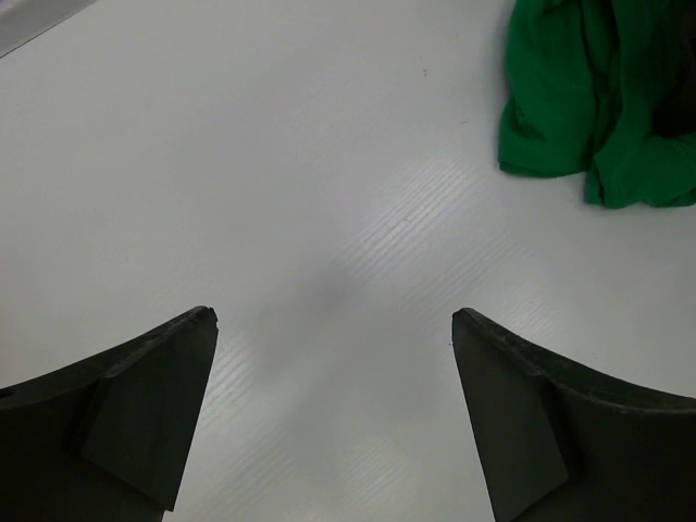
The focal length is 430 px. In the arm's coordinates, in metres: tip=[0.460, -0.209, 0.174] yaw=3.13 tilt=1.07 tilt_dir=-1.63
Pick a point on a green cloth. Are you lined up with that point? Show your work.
Green cloth: at (593, 64)
Going straight down, the gripper lands at: (321, 329)
Error right in the picture ≈ 0.210 m
Error up in the picture ≈ 0.204 m
Picture right, in the arm's axes = (cos(yaw), sin(yaw)) = (cos(3.13), sin(3.13)) = (-1.000, 0.012)
Picture up, in the arm's axes = (-sin(yaw), cos(yaw)) = (-0.012, -1.000)
Move = error right · picture right + error up · picture up = 0.210 · (-1.000, 0.012) + 0.204 · (-0.012, -1.000) = (-0.212, -0.201) m
Target = tip + move = (0.460, -0.209) + (-0.212, -0.201) = (0.248, -0.410) m
Distance to move = √((-0.212)² + (-0.201)²) = 0.292 m
Lined up (within 0.02 m)? 0.292 ≥ 0.02, so no
